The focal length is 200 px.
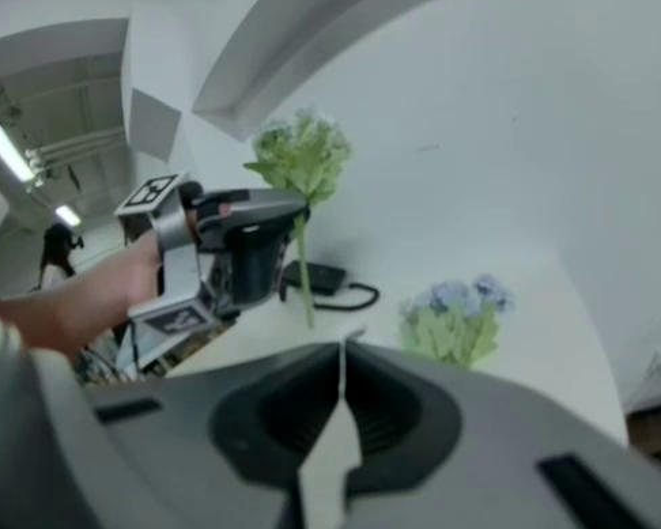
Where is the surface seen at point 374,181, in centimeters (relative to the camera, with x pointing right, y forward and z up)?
(10.5, 45.6, 19.6)

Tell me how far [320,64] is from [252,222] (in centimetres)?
49.8

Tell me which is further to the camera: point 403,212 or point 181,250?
point 403,212

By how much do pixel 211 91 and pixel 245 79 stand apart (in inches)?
4.63

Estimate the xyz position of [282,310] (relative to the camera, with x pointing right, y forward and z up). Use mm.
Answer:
(-140, 590, -136)

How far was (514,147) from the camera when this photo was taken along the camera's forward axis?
0.837 feet

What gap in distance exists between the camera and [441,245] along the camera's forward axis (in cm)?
42.8

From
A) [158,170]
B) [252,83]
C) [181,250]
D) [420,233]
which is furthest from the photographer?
[158,170]

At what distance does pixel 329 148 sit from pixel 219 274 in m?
0.196

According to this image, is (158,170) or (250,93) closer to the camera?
(250,93)

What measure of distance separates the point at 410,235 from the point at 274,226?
1.181 ft

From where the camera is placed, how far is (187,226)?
14.5cm

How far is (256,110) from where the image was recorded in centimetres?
56.2

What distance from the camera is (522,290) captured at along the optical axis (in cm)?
27.4

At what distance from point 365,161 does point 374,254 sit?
246 millimetres

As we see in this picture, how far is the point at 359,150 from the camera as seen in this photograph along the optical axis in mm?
439

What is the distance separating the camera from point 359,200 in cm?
50.3

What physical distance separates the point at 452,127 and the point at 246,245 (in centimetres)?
41.2

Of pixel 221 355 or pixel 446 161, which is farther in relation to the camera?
pixel 221 355

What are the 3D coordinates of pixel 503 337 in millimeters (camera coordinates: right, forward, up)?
(235, 225, -106)

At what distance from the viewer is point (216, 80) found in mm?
435

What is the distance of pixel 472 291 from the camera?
24.5cm

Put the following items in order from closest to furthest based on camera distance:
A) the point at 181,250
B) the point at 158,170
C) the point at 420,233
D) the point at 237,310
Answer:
the point at 181,250, the point at 237,310, the point at 420,233, the point at 158,170
